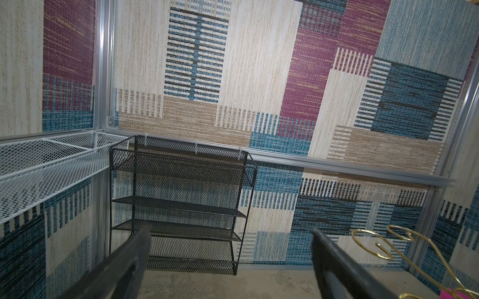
Question: In which lateral direction, left or right, does the rack at (x=183, y=208) sit relative to the gripper?
Answer: Left

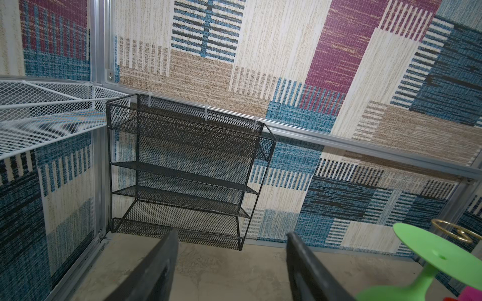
Question: In which lateral direction, left or right, does the rack at (x=213, y=165) sit relative to the gripper?
Answer: Left

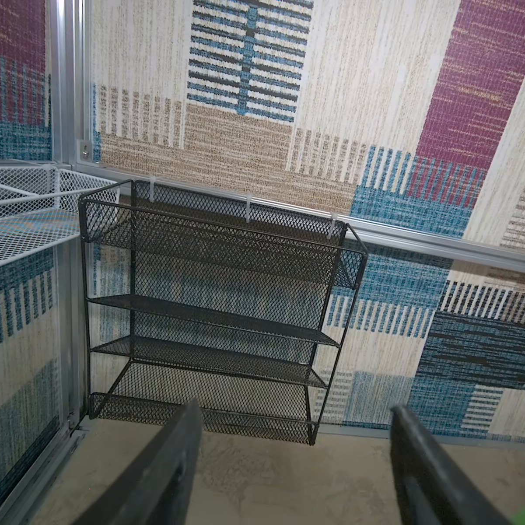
Question: In which lateral direction, left or right, does the rack at (x=198, y=281) sit relative to the gripper?
Answer: Left

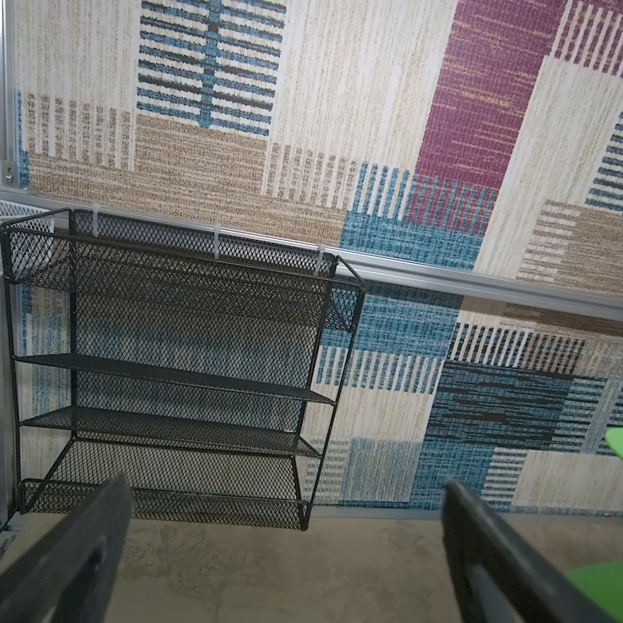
Question: In which lateral direction, left or right, does the rack at (x=198, y=323) sit relative to the gripper?
Answer: Left

